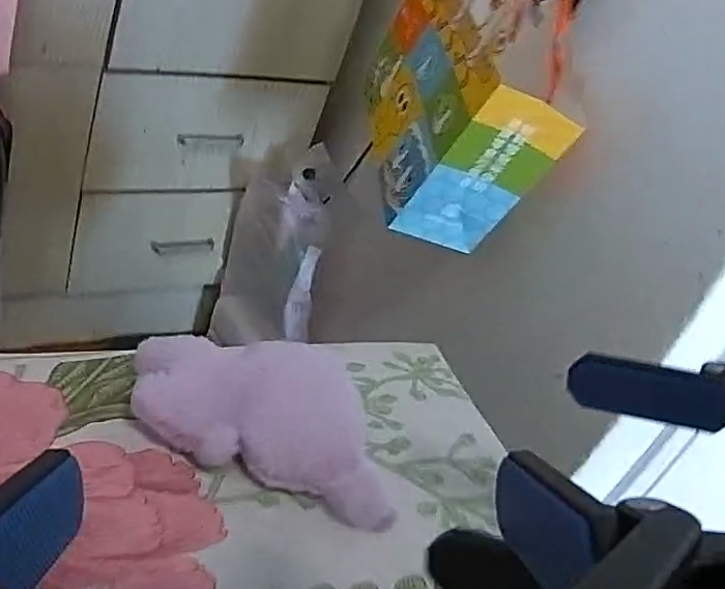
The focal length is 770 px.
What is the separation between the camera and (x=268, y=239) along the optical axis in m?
1.117

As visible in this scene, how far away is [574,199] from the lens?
0.737m

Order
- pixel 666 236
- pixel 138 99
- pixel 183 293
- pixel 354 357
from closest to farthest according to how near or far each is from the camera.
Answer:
pixel 354 357 → pixel 666 236 → pixel 138 99 → pixel 183 293

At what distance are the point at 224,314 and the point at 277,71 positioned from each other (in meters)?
0.418

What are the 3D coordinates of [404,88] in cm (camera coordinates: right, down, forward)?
(4.7, -21.8, 80.4)

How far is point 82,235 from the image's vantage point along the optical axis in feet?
3.484

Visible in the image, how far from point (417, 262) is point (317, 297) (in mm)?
266

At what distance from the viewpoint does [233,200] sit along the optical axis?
3.817 ft

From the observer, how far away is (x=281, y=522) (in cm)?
30.4

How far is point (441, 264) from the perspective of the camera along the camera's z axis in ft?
2.997

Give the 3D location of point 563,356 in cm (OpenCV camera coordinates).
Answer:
(20.0, 6.1, 74.8)

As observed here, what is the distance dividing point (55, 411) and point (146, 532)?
6.8cm

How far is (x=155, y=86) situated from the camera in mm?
960

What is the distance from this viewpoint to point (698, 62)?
60.6cm

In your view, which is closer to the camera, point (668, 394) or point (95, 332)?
point (668, 394)

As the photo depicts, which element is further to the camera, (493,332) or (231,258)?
(231,258)

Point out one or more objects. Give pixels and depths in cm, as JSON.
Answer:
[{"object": "lilac plush toy", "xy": [264, 415], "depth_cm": 30.9}]

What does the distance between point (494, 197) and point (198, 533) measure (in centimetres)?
53.6
